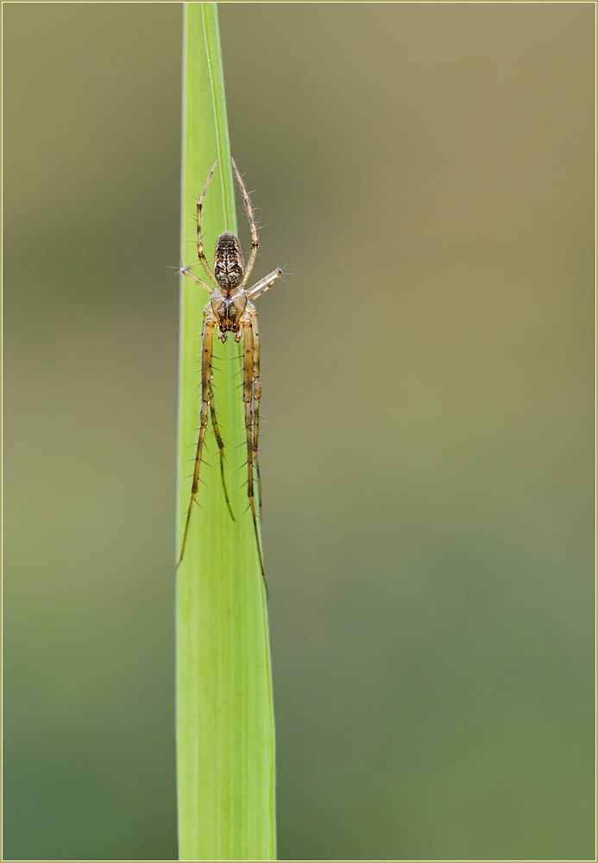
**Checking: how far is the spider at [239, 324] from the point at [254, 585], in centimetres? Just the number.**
2.4

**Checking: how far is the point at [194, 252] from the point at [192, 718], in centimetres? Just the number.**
3.0

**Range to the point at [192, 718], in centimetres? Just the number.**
6.0

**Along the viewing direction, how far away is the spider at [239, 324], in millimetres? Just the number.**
78

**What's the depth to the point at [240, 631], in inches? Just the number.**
2.4

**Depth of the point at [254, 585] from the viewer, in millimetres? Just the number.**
61

